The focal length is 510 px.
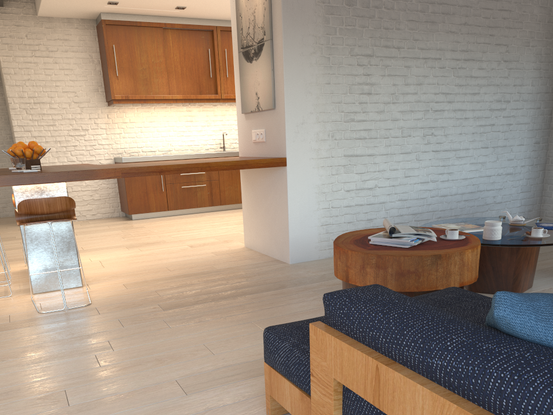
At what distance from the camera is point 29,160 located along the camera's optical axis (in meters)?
3.94

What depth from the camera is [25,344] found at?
2809 mm

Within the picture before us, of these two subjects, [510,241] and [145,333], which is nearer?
[145,333]

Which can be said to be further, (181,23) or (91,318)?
(181,23)

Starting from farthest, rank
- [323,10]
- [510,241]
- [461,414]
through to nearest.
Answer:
[323,10], [510,241], [461,414]

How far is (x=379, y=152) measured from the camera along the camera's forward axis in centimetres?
484

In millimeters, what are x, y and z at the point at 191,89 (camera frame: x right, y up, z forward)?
(-1294, 1754, 8167)

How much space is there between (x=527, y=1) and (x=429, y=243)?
368cm

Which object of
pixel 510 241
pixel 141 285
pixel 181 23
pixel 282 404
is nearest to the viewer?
pixel 282 404

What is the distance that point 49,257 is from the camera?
153 inches

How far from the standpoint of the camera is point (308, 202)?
454 centimetres

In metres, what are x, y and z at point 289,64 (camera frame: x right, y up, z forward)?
(0.10, 1.12, 4.33)

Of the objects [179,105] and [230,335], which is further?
[179,105]

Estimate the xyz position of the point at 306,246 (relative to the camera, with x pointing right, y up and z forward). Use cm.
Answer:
(27, -35, 456)

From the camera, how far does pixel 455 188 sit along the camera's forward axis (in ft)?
17.5

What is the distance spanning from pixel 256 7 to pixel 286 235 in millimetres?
1890

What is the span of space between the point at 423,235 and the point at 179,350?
5.06ft

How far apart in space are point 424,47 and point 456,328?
4295mm

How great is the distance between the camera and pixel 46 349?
2726mm

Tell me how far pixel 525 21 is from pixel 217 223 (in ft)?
13.7

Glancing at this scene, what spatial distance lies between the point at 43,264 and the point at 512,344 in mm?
3672

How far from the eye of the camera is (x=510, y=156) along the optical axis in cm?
565

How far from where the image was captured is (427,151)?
5.10 m
